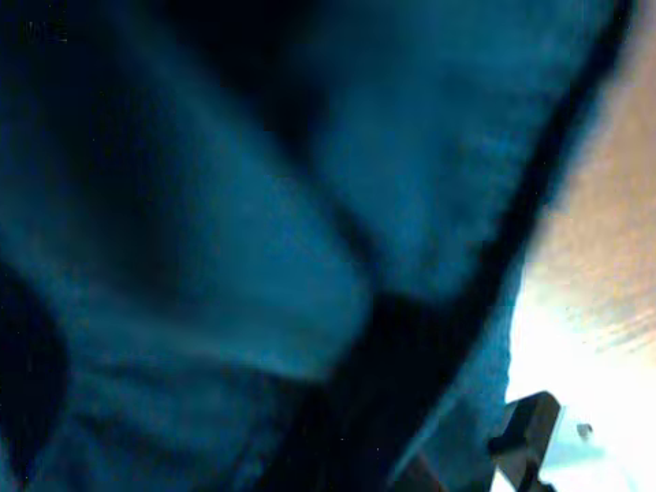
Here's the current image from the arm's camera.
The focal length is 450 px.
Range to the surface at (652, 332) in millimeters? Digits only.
317
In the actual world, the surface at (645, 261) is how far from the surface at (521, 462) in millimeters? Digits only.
223
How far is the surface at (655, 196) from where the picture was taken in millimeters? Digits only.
321
